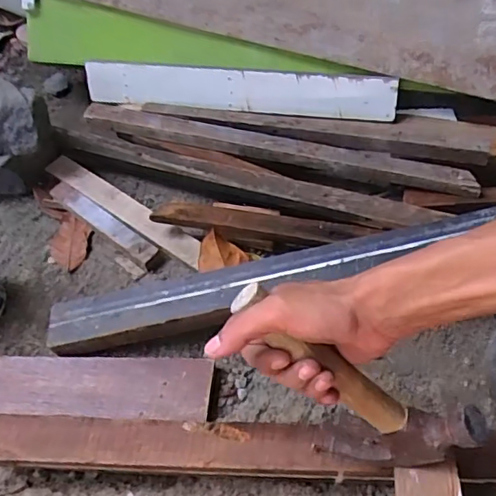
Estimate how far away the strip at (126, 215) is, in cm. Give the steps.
Opposite edges: (51, 162), (198, 258)
Real size across the line of sight ≈ 24.9 cm
Size in pixels = √((198 − 51)² + (258 − 162)²) = 176 px
Focal length ≈ 530 px
Depth = focal length × real size / size in pixels = 530 × 24.9 / 176 = 75.0 cm
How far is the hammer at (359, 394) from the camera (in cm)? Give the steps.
Opposite edges: (231, 302), (484, 444)
Real size across the line of sight ≈ 22.8 cm
Size in pixels = √((484 − 231)² + (444 − 302)²) = 290 px
Depth = focal length × real size / size in pixels = 530 × 22.8 / 290 = 41.7 cm
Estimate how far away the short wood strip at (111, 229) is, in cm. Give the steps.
Opposite edges: (53, 186), (150, 268)
Real size across the line of sight ≈ 17.6 cm
Size in pixels = √((150 − 53)² + (268 − 186)²) = 127 px
Depth = focal length × real size / size in pixels = 530 × 17.6 / 127 = 73.4 cm
